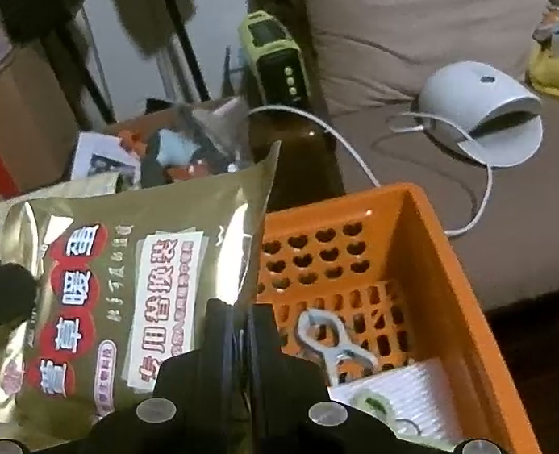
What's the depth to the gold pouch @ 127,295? 14.1 cm from the camera.
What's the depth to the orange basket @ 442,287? 32.4 cm from the camera.
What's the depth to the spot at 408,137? 77.7 cm from the camera.
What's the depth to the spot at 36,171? 91.5 cm from the camera.
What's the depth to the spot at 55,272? 15.1 cm from the camera.
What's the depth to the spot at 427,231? 36.4 cm from the camera.
